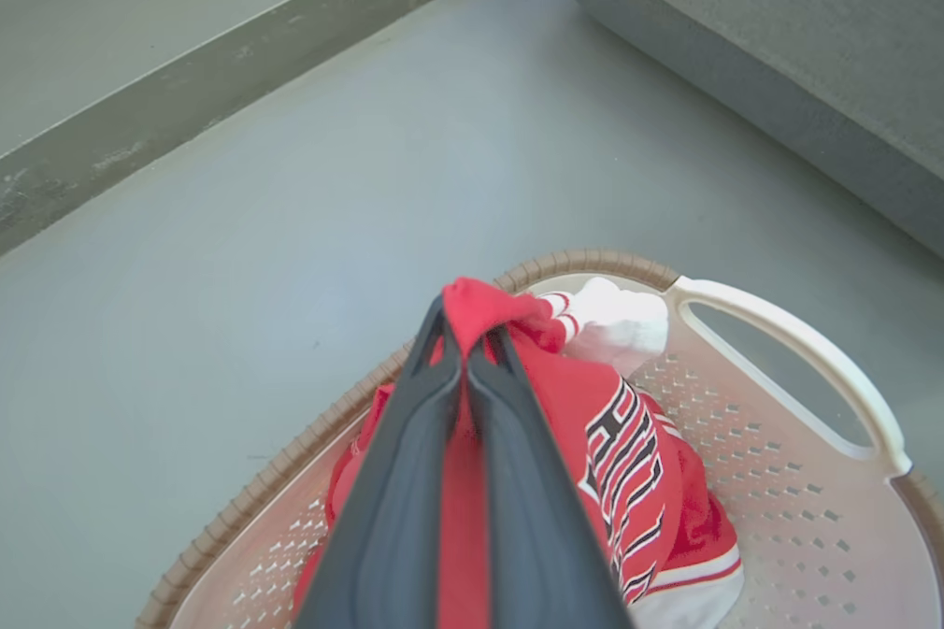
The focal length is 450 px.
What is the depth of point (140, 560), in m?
0.28
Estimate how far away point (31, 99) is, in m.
0.36
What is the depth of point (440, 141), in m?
0.43
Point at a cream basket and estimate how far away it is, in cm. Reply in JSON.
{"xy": [816, 344], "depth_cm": 17.0}
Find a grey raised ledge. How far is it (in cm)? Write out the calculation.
Pixel: (84, 138)
Edge pixels: (131, 84), (171, 151)
Apparent size = √((171 - 131)² + (151 - 84)²) = 78 px
True size ≈ 6.7 cm
Depth = focal length · true size / apparent size = 450 · 6.7 / 78 = 38.7 cm
